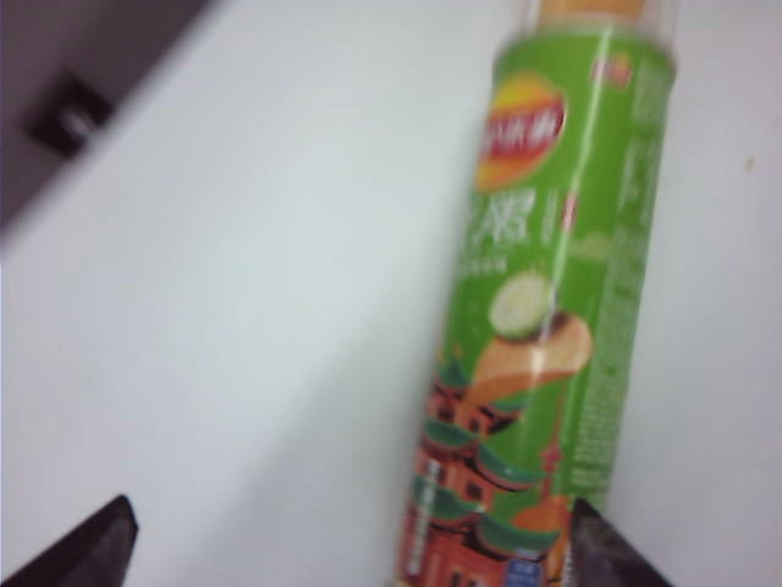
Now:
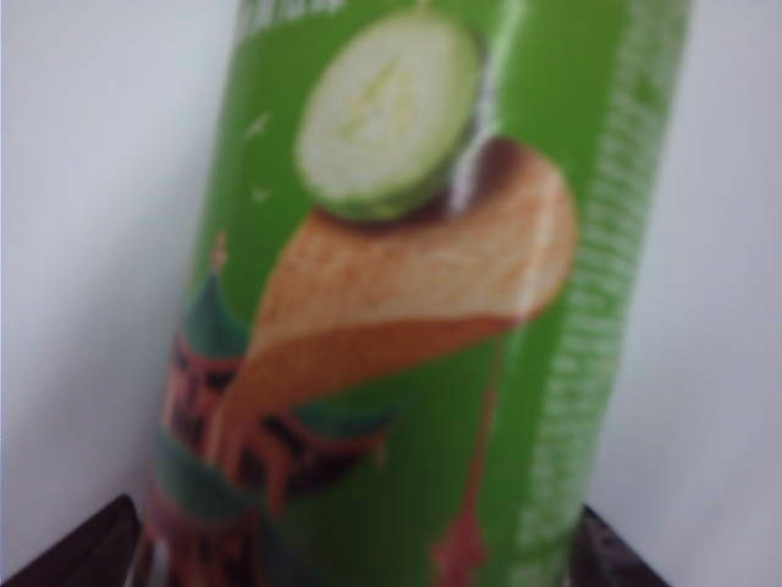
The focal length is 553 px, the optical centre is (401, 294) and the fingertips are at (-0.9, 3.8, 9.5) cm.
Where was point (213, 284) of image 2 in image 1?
[455, 361]
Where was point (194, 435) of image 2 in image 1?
[448, 416]
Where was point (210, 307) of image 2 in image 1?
[454, 370]
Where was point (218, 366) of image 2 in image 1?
[457, 391]
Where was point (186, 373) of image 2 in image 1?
[442, 395]
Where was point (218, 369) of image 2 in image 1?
[457, 392]
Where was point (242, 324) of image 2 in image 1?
[468, 375]
